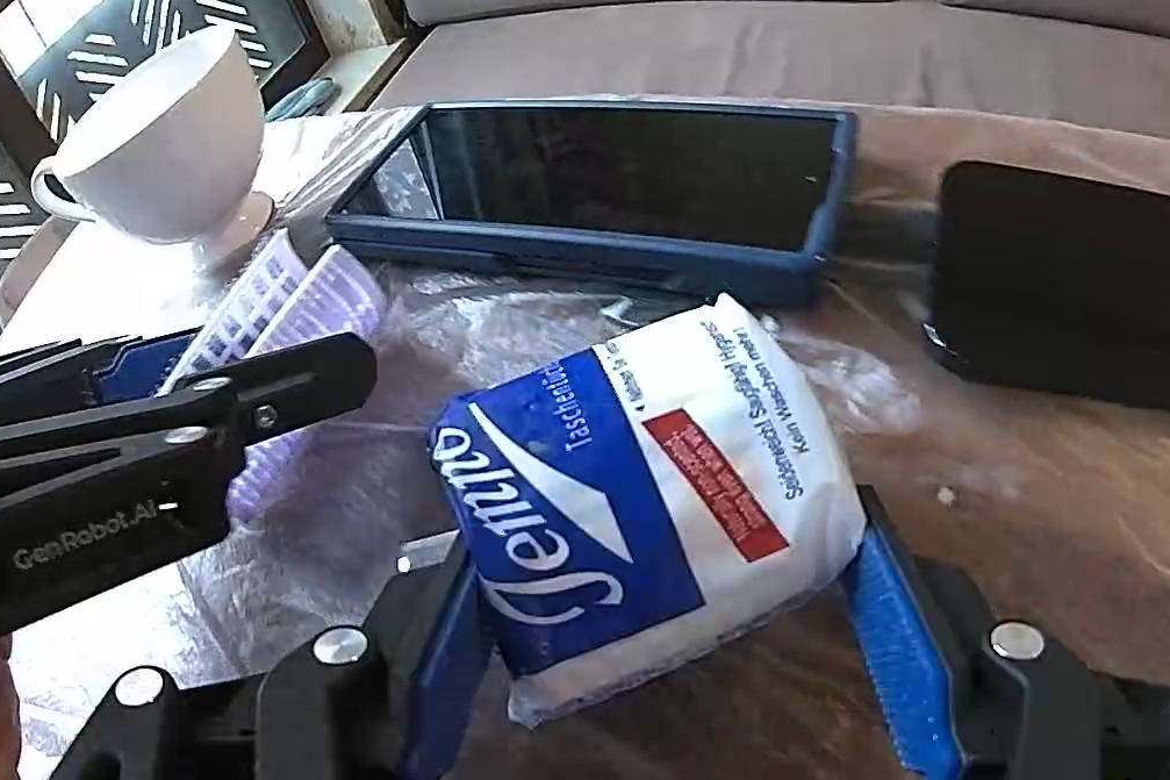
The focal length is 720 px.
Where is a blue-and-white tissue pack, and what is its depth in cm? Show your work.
Position in the image: (646, 494)
Edges: (477, 567), (832, 433)
Apparent size = √((832 - 477)² + (567 - 433)²) = 379 px
Actual size ≈ 5.6 cm
Depth = focal length × actual size / apparent size = 720 × 5.6 / 379 = 10.6 cm
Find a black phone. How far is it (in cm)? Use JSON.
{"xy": [1066, 284], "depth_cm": 15.6}
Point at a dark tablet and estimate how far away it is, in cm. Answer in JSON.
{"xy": [698, 200], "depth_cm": 17.9}
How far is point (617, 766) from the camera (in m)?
0.113
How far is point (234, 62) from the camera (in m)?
0.190
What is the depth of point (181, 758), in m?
0.055
